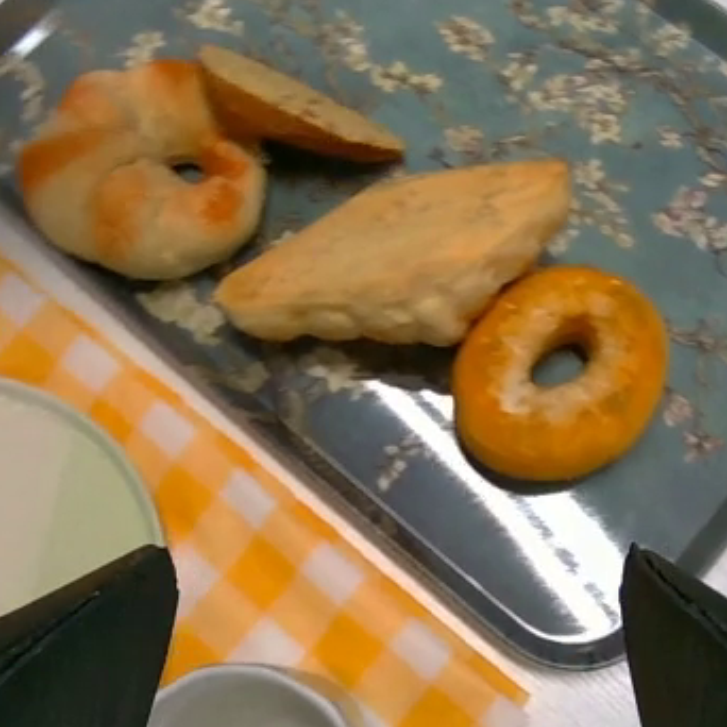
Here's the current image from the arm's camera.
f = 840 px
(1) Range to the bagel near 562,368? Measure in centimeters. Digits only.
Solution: 38.2
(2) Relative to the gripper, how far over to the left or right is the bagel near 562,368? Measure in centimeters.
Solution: 6.4 right
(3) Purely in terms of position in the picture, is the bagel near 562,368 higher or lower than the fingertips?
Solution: higher
